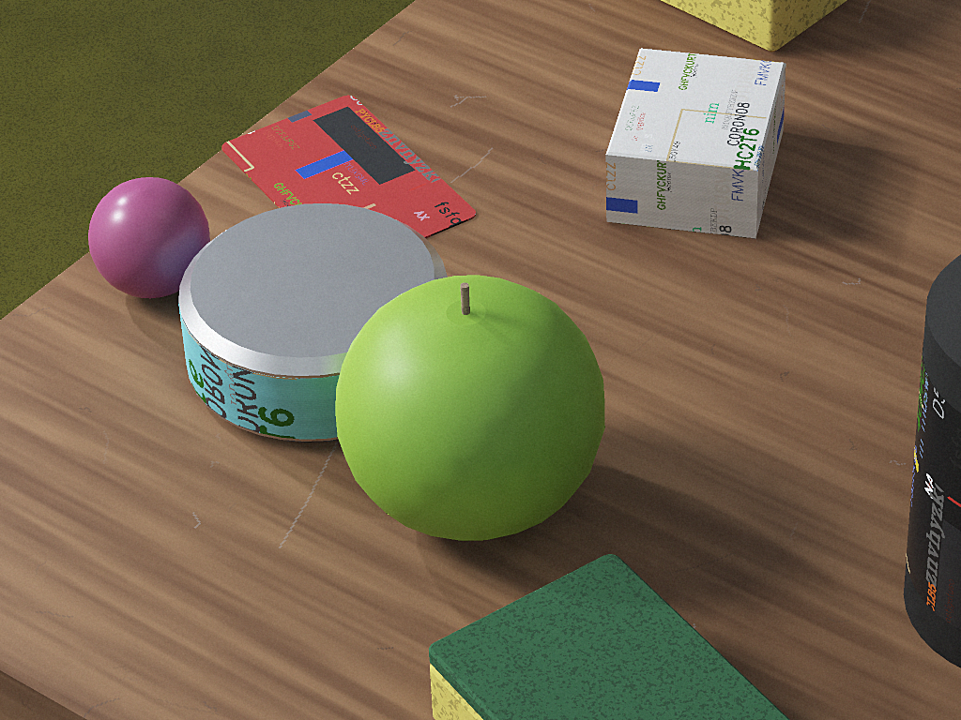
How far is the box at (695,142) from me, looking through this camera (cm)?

102.0 cm

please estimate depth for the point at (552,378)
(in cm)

88.2 cm

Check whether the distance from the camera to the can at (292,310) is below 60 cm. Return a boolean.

False

